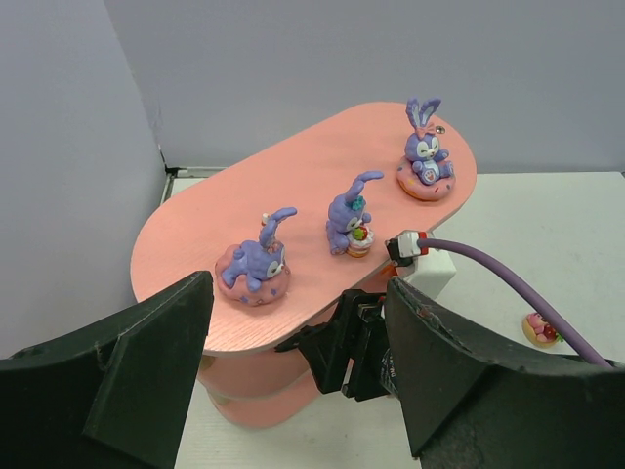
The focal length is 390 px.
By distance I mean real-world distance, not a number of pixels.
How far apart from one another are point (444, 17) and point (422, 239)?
52.2 centimetres

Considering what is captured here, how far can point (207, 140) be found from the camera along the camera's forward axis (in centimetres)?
84.9

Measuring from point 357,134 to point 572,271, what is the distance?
0.616 meters

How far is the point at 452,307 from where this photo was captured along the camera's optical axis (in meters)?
0.722

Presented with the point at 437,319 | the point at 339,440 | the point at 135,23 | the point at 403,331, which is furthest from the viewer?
the point at 135,23

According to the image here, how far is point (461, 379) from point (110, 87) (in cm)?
71.6

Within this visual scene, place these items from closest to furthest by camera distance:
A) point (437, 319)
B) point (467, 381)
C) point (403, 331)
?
1. point (467, 381)
2. point (437, 319)
3. point (403, 331)

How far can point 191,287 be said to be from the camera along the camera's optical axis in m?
0.124

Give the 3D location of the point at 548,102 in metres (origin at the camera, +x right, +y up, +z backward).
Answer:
(0.493, 0.283, -0.788)

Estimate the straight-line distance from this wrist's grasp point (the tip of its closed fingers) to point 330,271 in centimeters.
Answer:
19.9

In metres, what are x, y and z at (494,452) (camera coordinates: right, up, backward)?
(0.032, -0.037, -0.065)

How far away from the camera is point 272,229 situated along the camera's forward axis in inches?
10.27

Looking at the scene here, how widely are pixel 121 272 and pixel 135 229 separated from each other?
100 mm

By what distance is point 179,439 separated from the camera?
116mm

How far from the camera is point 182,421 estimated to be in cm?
11.7

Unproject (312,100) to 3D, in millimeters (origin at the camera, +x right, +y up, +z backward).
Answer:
(5, 278, -770)

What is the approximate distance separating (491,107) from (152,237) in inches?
29.08

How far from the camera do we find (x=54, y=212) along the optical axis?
0.479 metres

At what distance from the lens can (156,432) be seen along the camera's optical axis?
0.097 metres

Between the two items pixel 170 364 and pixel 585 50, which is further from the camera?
pixel 585 50

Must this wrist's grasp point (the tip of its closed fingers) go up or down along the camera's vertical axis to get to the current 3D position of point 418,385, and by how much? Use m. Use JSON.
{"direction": "down", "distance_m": 0.022}

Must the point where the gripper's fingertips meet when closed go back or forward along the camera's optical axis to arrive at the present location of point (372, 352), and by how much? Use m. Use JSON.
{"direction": "forward", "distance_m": 0.171}

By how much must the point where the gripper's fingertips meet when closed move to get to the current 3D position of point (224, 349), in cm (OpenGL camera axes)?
(-6.3, -7.0, -15.3)

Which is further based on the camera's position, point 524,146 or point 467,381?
point 524,146

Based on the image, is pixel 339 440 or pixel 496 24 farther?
pixel 496 24

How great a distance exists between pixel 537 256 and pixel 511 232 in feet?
0.238

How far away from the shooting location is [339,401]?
2.026ft
